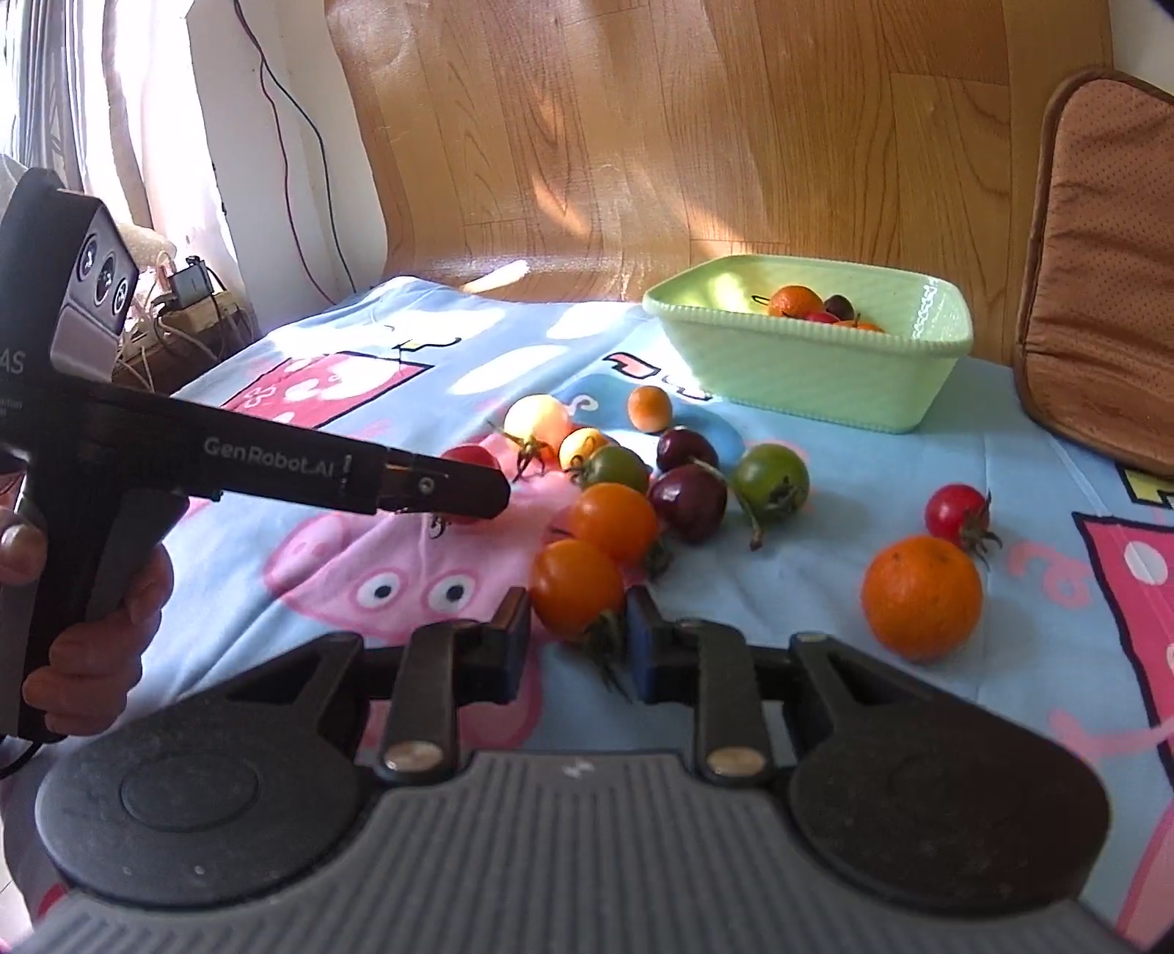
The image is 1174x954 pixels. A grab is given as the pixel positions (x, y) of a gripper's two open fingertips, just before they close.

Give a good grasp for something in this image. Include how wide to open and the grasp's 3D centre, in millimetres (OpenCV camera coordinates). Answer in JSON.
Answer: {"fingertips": [[803, 612], [1010, 617]], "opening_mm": 72, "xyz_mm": [103, 44, 138]}

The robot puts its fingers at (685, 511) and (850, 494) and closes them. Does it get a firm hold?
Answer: No

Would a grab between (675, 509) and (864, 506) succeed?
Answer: No

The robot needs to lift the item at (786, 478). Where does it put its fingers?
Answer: [[727, 460], [823, 554]]

